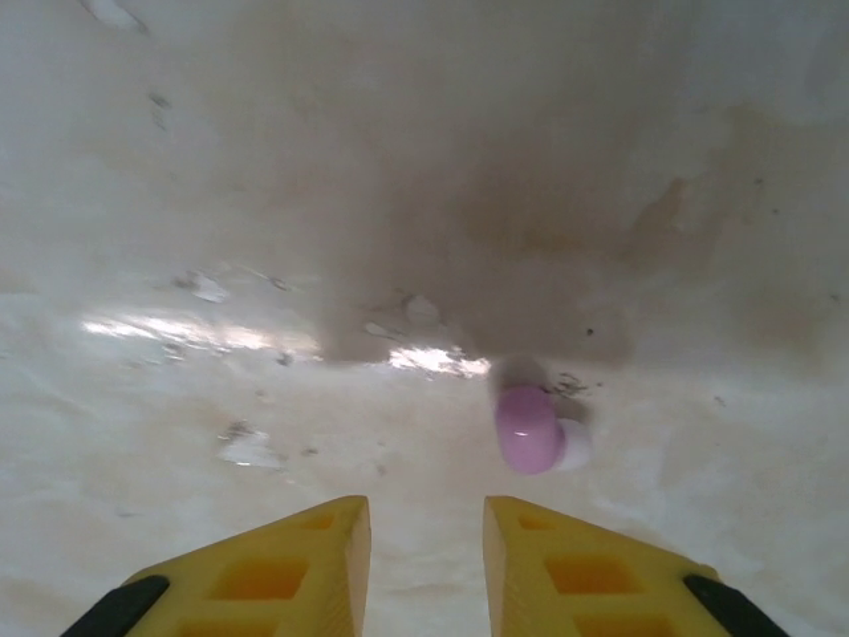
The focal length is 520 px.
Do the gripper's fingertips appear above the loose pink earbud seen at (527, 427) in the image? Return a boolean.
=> False.
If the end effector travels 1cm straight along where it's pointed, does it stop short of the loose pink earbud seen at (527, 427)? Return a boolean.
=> True
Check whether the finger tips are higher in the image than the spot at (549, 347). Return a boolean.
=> False.
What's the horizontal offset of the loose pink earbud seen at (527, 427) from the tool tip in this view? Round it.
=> Right by 2cm.
